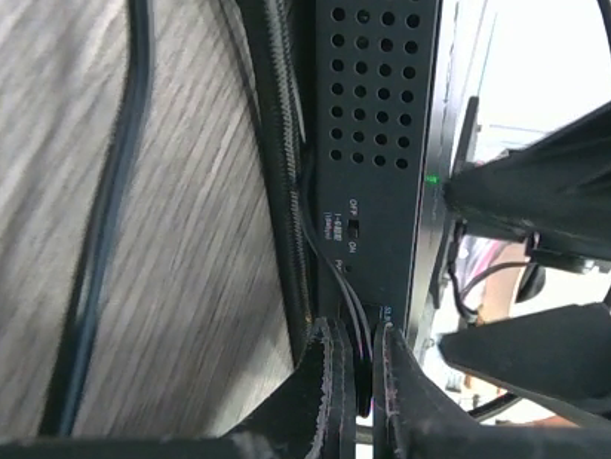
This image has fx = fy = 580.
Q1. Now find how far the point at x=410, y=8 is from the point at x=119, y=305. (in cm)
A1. 8.4 centimeters

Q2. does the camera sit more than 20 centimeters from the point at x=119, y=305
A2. no

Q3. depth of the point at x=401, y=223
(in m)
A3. 0.148 meters

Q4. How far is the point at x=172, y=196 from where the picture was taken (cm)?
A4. 9.7 centimeters

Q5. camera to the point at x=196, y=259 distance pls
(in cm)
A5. 10.7 centimeters

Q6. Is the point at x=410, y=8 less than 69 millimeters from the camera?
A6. no

